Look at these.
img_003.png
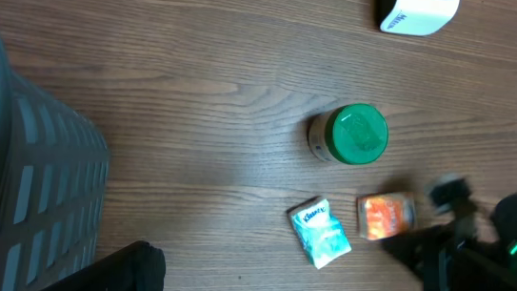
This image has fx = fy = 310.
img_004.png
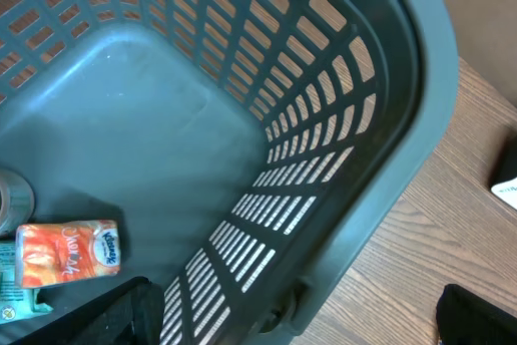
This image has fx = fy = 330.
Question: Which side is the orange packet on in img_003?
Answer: right

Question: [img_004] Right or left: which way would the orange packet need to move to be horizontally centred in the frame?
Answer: right

